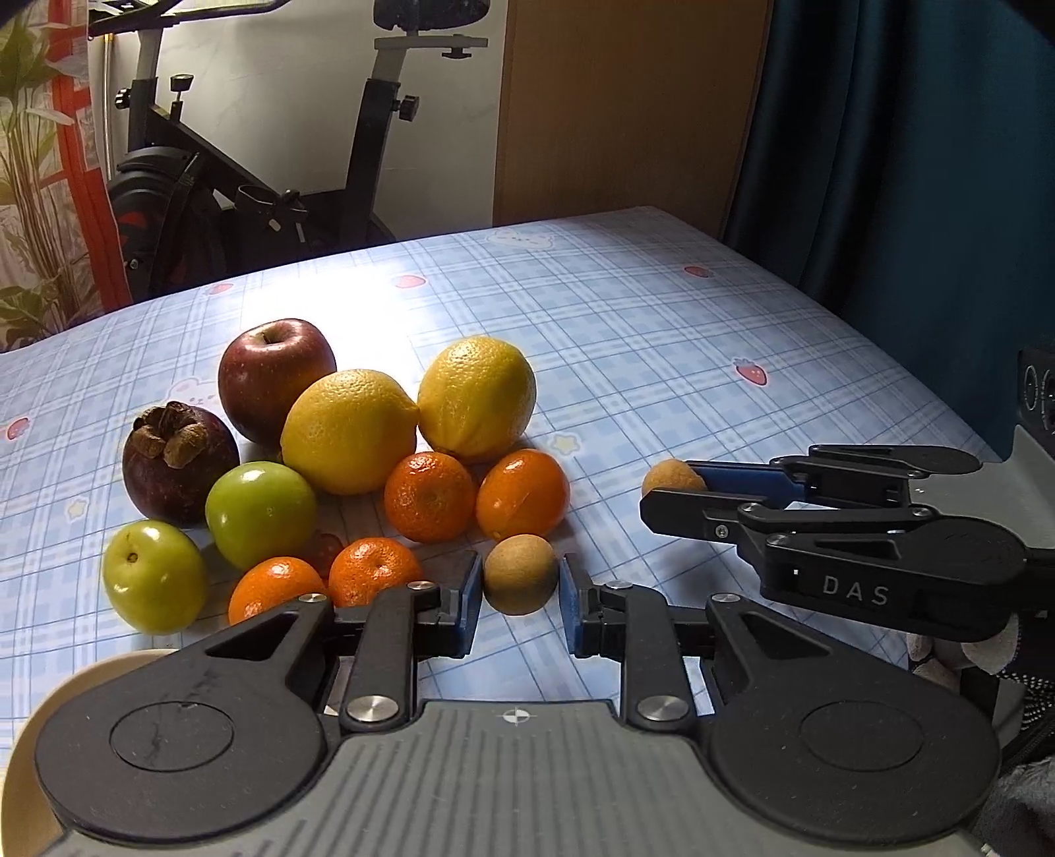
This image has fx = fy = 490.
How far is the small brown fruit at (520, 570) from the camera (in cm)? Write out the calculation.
Physical size ≈ 2.4 cm
Edges: (520, 534), (520, 616)
Size in the image = 616 - 534 = 82 px
Distance = focal length × physical size / size in the image = 490 × 2.4 / 82 = 14.3 cm
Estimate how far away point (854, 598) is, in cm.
10.8
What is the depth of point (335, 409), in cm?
19.2
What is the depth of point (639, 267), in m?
0.42
